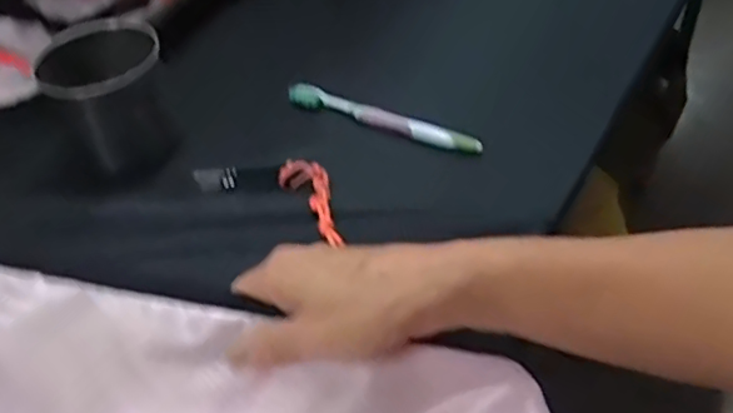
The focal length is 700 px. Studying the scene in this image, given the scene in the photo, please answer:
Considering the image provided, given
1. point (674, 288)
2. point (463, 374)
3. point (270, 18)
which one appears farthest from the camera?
point (270, 18)

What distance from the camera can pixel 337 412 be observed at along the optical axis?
0.369 meters

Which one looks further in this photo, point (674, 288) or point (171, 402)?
point (171, 402)

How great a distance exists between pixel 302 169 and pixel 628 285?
315mm

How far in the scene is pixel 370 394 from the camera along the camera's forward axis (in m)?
0.370

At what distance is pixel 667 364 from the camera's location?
1.100 feet

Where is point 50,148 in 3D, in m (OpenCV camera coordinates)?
(-0.274, -0.050, 0.609)

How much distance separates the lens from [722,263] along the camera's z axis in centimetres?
31.4

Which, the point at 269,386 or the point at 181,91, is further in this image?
the point at 181,91

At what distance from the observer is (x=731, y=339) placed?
1.046 ft

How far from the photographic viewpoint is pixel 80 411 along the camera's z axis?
38.2 centimetres

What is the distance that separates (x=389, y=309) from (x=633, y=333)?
0.379 ft

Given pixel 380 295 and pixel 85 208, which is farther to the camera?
pixel 85 208

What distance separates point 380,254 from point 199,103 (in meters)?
0.811

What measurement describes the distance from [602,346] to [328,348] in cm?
13.3

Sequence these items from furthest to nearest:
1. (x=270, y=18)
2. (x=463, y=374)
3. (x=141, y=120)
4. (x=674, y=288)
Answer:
(x=270, y=18)
(x=141, y=120)
(x=463, y=374)
(x=674, y=288)

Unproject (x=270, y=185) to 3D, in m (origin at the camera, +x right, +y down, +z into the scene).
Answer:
(-0.079, -0.017, 0.577)

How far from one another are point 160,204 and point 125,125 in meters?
0.072

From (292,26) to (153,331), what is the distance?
2.378ft

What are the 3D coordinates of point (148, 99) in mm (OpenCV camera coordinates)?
(-177, -87, 571)

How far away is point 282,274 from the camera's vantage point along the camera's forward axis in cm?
36.0

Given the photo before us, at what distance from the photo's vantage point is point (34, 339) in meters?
0.394

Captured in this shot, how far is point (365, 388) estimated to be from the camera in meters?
0.371
